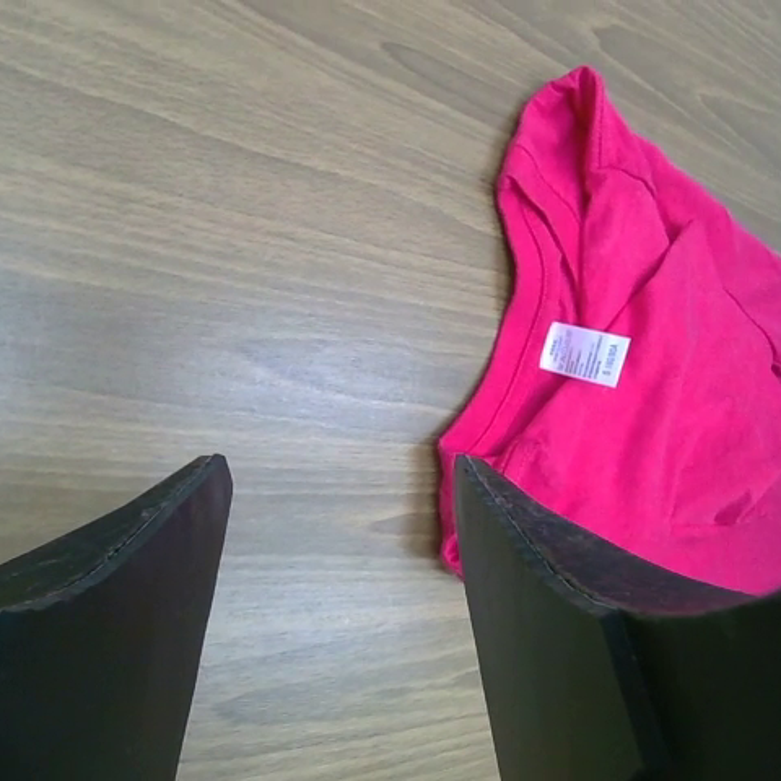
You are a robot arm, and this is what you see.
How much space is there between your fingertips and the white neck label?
approx. 20.5 centimeters
